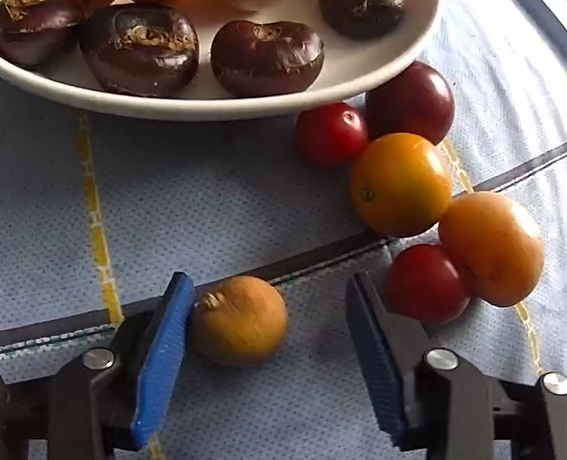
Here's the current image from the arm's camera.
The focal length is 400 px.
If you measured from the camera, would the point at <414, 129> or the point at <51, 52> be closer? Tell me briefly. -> The point at <51, 52> is the nearer one.
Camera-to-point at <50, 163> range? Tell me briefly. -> Estimated at 13.5 cm.
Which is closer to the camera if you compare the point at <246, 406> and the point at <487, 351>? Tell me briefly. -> It's the point at <246, 406>.
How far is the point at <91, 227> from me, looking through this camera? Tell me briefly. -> I'd say 13.1 cm.
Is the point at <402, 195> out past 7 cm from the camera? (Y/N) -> Y
